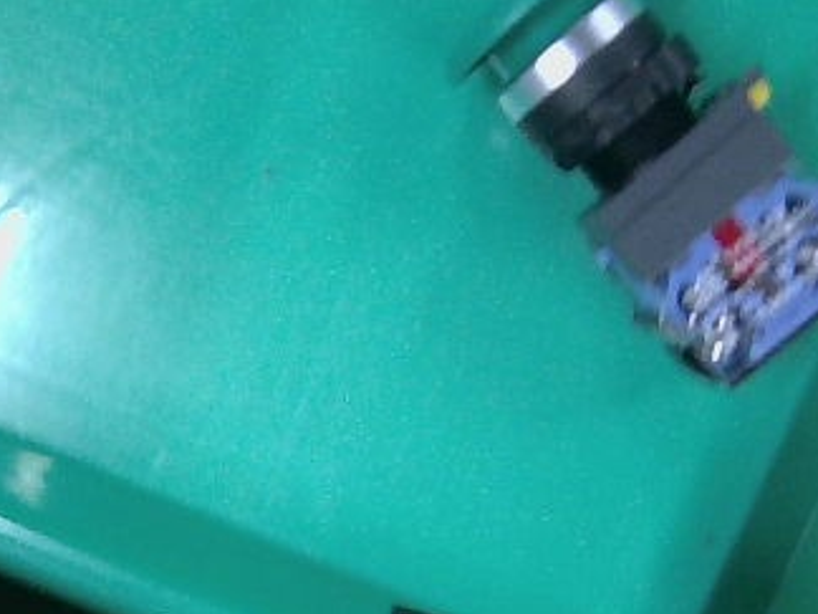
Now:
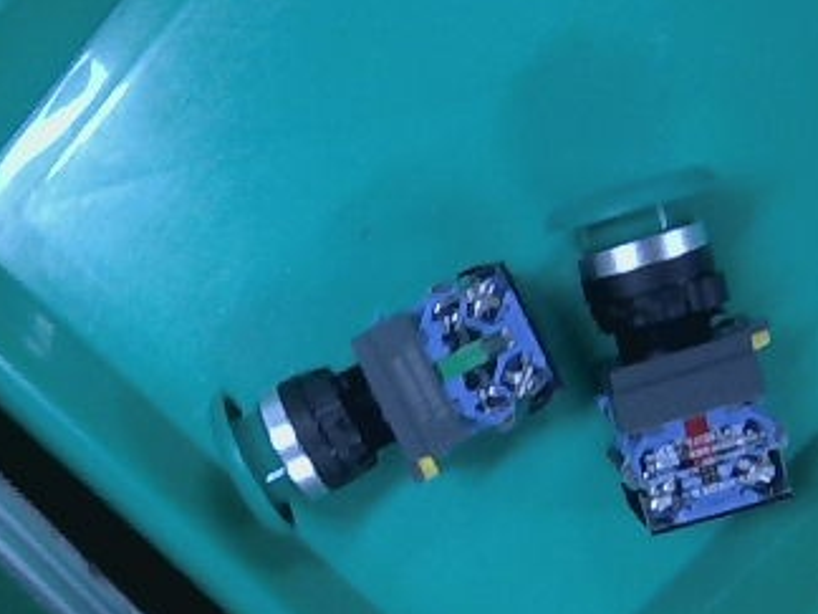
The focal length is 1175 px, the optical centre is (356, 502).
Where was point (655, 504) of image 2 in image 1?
[718, 350]
